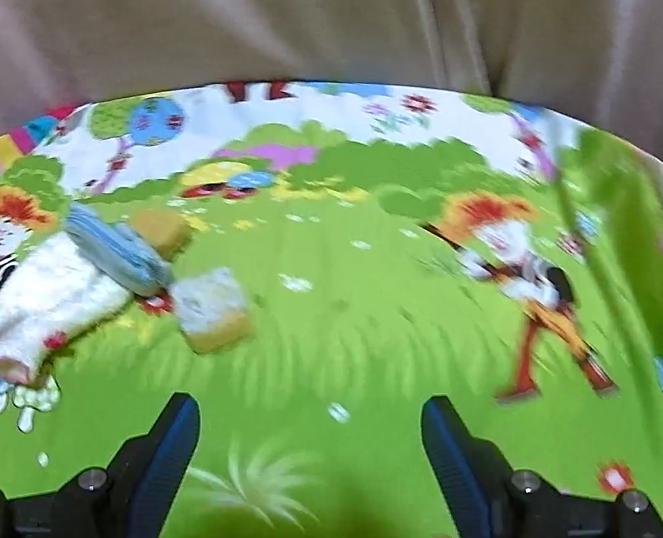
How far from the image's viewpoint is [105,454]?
0.233 m

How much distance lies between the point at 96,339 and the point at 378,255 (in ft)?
0.874

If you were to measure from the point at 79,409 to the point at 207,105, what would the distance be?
0.466 meters

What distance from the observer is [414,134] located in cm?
51.9

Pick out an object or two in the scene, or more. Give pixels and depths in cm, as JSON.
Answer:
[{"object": "blue-grey cloth", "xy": [115, 251], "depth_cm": 29.5}, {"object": "cover", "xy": [338, 344], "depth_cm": 30.1}, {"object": "white cloth", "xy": [48, 304], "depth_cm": 31.2}]

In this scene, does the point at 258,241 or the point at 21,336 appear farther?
the point at 258,241

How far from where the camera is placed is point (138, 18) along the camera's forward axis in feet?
1.423

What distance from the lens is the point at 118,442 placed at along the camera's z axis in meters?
0.241

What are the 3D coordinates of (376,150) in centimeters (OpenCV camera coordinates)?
(5.9, -15.4, 50.9)

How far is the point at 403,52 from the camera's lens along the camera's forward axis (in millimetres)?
500

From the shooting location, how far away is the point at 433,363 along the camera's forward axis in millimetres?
287

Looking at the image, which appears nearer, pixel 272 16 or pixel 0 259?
pixel 0 259

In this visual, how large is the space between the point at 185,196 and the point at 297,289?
21.3cm

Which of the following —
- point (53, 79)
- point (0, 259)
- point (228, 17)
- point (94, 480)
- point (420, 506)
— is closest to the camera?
point (94, 480)

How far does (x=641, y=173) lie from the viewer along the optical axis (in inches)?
12.08

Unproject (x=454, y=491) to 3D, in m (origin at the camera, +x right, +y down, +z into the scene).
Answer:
(0.031, 0.054, 0.085)

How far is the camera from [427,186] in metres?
0.454

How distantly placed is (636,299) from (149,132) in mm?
674
